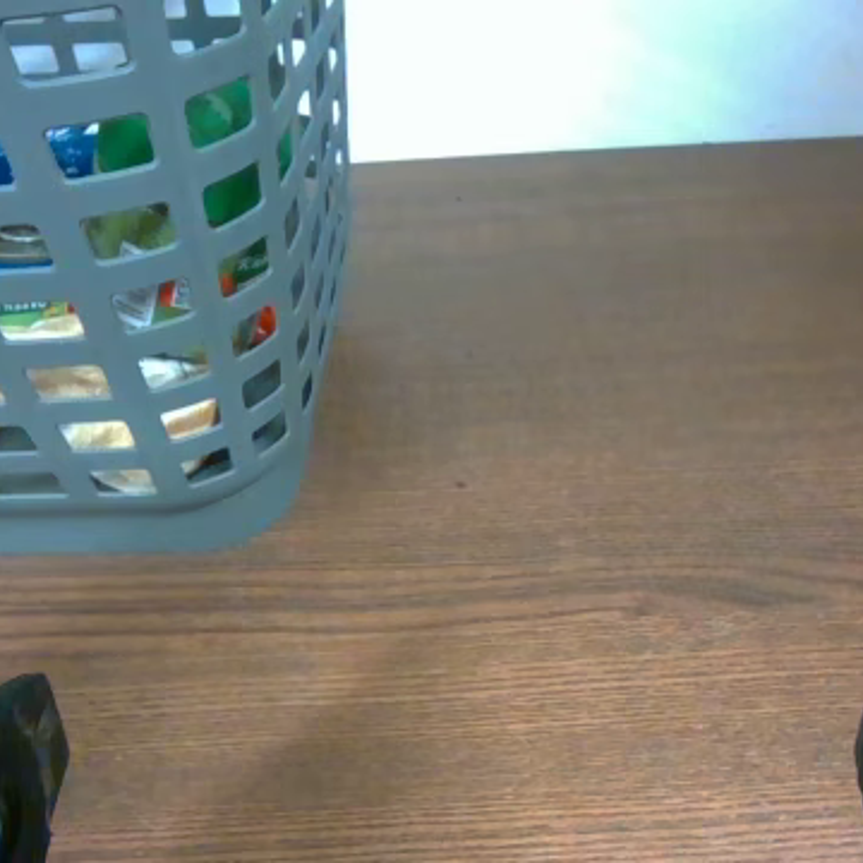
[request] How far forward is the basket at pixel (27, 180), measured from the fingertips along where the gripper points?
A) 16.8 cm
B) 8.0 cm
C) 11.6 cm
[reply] C
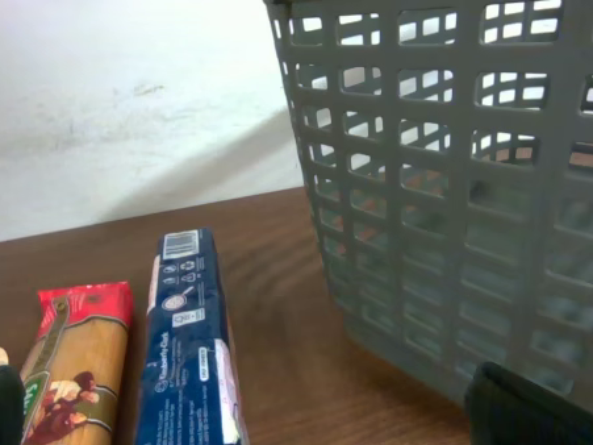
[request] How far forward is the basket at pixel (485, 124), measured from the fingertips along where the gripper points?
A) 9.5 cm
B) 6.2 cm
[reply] A
